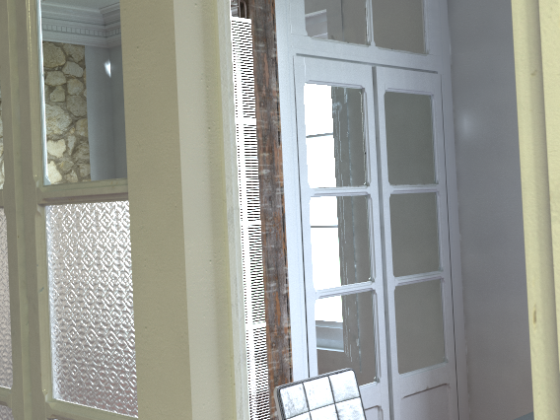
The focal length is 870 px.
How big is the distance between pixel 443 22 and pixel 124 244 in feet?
10.6

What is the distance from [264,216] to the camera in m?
3.46

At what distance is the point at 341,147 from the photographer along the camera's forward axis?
12.6ft

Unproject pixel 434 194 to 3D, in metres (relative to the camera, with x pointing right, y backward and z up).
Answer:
(0.77, -4.34, 0.08)

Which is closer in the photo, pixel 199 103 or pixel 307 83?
pixel 199 103

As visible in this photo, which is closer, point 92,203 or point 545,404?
point 545,404

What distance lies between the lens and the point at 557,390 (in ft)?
1.59

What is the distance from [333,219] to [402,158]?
59 centimetres

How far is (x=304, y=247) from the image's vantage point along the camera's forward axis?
11.9 ft

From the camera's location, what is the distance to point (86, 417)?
65.6 inches

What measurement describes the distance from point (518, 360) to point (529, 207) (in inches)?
157

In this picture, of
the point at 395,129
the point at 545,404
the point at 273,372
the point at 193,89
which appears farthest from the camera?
the point at 395,129

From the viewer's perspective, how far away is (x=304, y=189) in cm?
364

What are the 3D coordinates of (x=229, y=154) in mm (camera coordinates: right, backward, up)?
(-80, -1376, 88)

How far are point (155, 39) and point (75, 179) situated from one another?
449mm

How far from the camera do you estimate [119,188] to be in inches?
61.6

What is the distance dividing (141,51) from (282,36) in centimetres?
226

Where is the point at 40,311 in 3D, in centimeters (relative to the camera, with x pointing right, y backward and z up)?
(-49, -178, -20)

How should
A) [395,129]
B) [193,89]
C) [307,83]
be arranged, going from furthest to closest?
[395,129]
[307,83]
[193,89]

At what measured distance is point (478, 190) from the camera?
438cm

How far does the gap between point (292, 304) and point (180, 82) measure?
91.8 inches

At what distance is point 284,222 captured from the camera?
3539 millimetres

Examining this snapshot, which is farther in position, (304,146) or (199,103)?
(304,146)
